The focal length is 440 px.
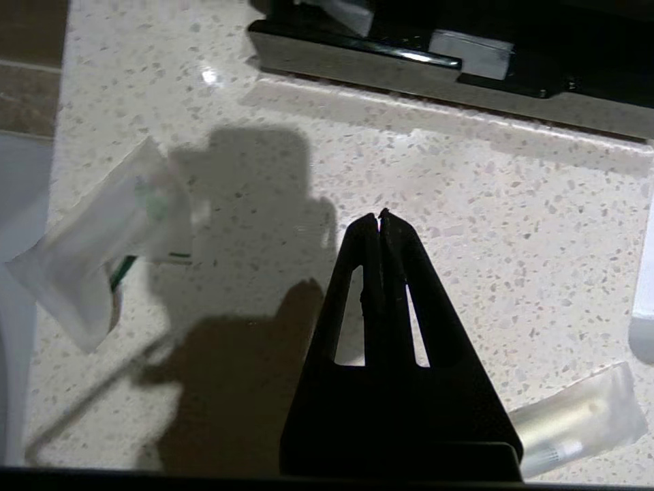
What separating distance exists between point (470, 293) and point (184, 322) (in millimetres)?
150

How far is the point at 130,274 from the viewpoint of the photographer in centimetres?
23.0

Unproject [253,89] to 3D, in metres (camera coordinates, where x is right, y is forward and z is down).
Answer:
(-0.037, 0.227, -0.079)

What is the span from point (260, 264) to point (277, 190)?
39mm

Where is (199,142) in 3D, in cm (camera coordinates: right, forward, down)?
(-6.5, 22.8, -5.2)

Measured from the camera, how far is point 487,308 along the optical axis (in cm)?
23.3

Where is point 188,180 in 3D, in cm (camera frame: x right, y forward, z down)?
(-7.0, 22.8, -3.3)

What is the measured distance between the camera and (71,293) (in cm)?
21.1

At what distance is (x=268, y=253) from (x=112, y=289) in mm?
81

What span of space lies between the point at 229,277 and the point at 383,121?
4.45 inches

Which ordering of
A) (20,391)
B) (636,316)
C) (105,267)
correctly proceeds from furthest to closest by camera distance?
(20,391) → (636,316) → (105,267)

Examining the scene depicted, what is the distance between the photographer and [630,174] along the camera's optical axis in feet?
0.759

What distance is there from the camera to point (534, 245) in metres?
0.232

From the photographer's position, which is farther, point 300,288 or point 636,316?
point 636,316

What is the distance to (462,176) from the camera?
23.0 cm

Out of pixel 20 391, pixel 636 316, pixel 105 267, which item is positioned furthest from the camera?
pixel 20 391

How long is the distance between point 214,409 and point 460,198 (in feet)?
0.558

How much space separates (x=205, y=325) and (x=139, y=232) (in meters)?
0.058

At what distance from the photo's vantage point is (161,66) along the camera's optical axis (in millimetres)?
226

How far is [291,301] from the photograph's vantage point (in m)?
0.232

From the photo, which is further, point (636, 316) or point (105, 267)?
point (636, 316)

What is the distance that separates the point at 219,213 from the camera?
22.9cm

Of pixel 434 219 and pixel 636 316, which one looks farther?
pixel 636 316
